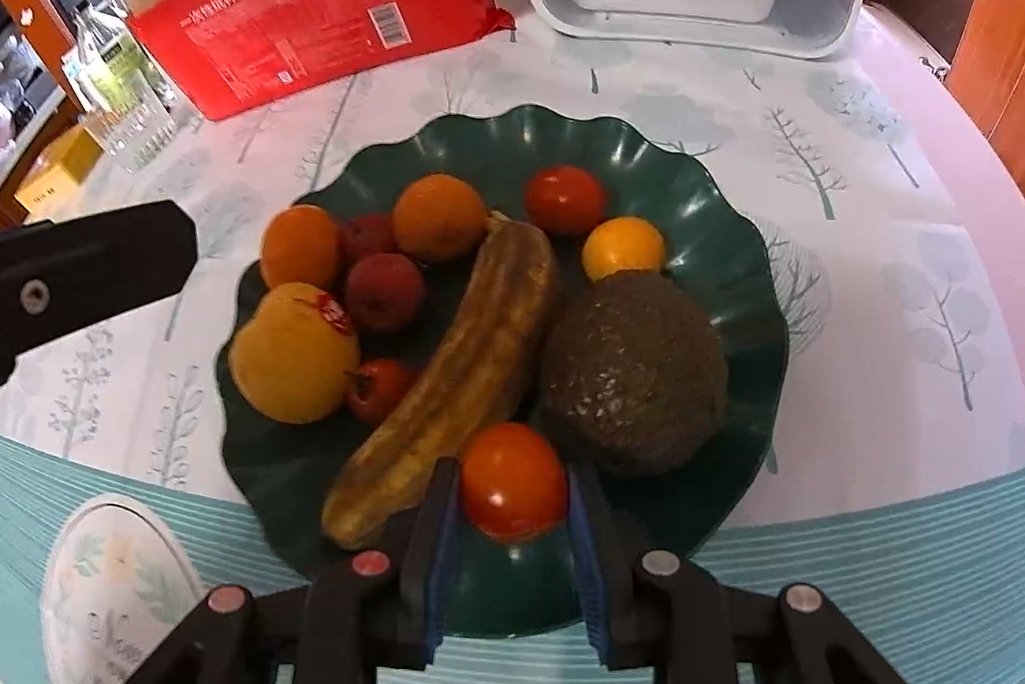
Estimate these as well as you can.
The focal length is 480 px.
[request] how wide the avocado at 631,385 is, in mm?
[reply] 57
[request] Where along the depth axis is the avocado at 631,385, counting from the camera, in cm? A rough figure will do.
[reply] 13
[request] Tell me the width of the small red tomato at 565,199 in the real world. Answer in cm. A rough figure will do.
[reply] 4
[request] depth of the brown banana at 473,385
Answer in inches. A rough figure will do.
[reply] 6
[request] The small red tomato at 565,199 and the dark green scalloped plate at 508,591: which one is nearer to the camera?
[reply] dark green scalloped plate
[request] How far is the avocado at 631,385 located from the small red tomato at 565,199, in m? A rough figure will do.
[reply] 0.10
